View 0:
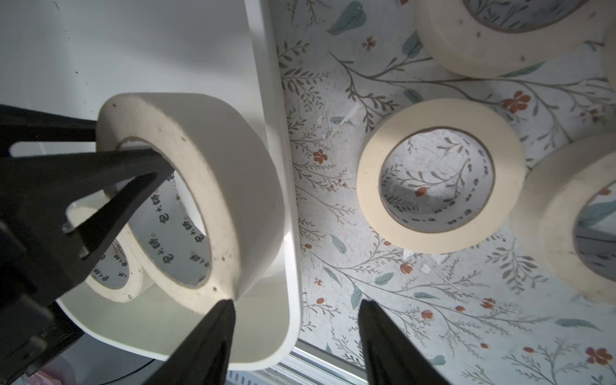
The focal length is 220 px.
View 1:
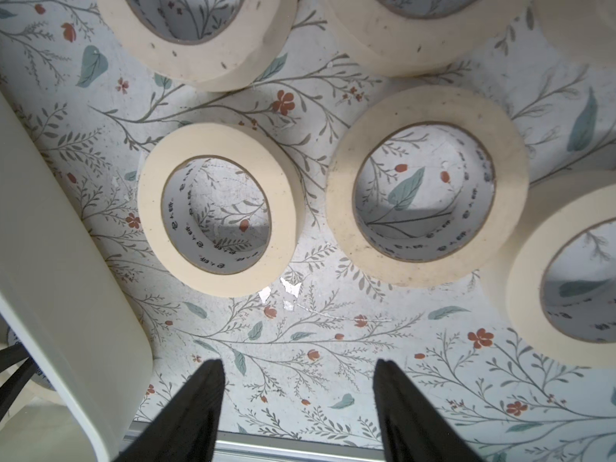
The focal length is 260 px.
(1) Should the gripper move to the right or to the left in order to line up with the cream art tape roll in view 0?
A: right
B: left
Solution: B: left
